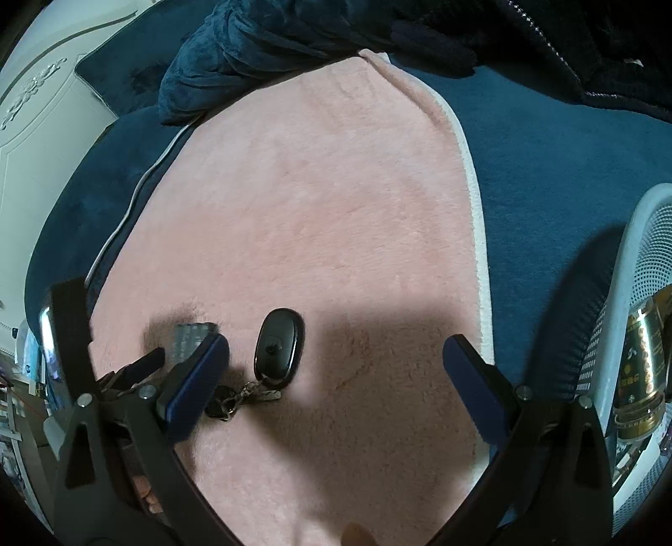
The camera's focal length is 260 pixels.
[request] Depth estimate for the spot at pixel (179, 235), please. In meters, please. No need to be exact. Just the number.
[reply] 0.27
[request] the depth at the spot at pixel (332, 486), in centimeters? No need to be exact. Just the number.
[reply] 12
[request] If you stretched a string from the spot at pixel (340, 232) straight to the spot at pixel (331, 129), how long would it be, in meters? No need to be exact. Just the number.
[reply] 0.14
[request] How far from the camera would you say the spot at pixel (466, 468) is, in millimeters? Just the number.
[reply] 101
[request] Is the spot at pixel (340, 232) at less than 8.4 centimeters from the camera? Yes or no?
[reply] No.
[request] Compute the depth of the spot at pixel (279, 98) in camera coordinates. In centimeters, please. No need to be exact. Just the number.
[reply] 34
